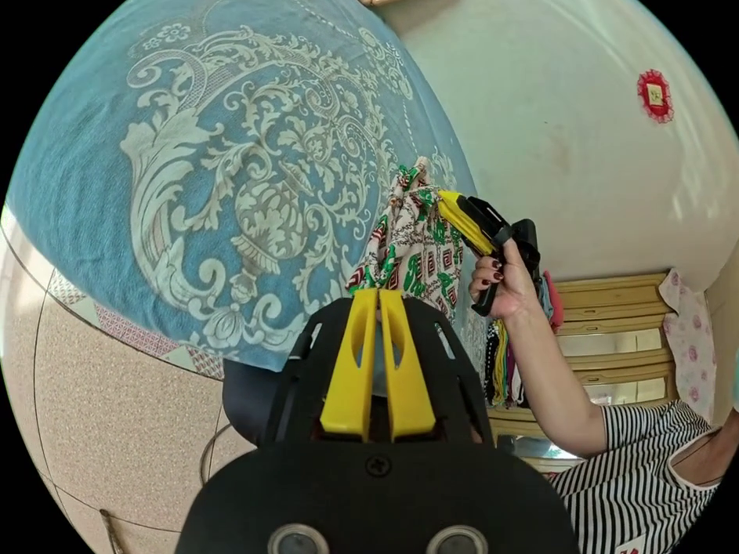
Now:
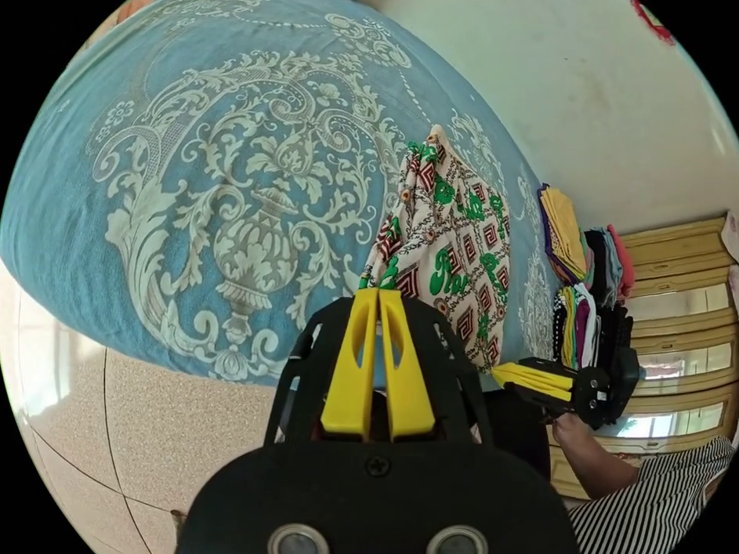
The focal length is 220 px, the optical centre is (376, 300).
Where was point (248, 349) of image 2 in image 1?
[250, 311]
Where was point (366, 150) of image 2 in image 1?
[369, 162]
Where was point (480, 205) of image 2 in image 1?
[443, 232]
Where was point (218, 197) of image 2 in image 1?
[249, 154]
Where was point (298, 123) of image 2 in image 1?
[324, 118]
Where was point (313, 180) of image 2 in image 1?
[329, 172]
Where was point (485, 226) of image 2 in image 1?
[444, 249]
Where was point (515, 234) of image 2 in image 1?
[464, 264]
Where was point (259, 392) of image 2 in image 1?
[193, 387]
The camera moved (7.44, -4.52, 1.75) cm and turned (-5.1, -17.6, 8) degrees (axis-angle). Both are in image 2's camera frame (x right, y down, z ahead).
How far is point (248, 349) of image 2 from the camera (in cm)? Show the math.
In image 1: (250, 311)
Lens distortion: too large to triangulate
Depth ≈ 19.9 cm
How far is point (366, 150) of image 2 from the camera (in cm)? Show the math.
In image 1: (369, 162)
Lens distortion: too large to triangulate
Depth ≈ 31.8 cm
